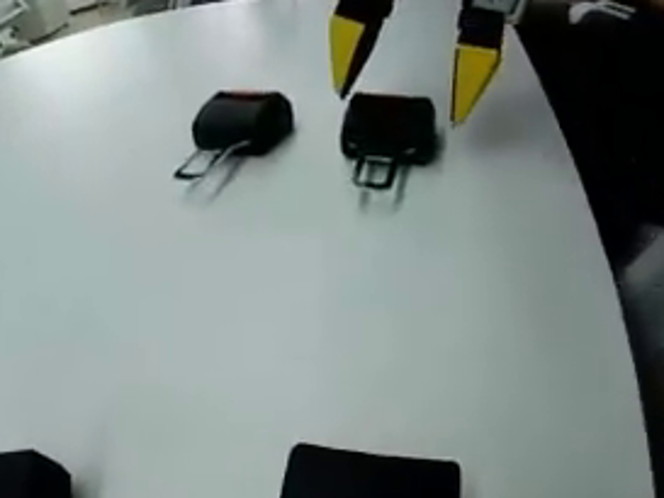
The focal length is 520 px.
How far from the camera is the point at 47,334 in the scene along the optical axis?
0.693 feet

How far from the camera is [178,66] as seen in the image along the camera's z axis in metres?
0.43

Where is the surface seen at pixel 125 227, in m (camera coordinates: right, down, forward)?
(-0.109, -0.016, 0.261)

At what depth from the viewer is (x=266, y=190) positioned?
27.0 cm

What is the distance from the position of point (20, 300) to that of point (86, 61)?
1.221ft

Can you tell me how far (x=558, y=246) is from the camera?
22.9 cm

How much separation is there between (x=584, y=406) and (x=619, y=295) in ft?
0.23

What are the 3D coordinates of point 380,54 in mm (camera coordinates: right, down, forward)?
(39, -163, 404)

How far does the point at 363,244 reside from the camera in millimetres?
234

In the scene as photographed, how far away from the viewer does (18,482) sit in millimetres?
128

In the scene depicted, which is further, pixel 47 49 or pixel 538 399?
pixel 47 49

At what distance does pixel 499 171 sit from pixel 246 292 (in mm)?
153

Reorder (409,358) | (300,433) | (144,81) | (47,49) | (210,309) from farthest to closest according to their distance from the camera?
(47,49), (144,81), (210,309), (409,358), (300,433)

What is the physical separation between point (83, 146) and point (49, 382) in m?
0.21

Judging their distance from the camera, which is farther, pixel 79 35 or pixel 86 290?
pixel 79 35

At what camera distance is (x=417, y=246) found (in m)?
0.23

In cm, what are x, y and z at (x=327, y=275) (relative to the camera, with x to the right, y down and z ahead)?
(-0.2, 1.1, 22.0)

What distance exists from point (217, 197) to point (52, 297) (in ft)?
0.33

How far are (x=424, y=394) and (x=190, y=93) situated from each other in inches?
11.80

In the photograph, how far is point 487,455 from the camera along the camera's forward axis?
0.512ft

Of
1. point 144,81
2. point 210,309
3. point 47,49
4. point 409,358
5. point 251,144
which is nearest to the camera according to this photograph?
point 409,358

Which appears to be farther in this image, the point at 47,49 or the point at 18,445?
the point at 47,49

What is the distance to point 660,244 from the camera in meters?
0.20
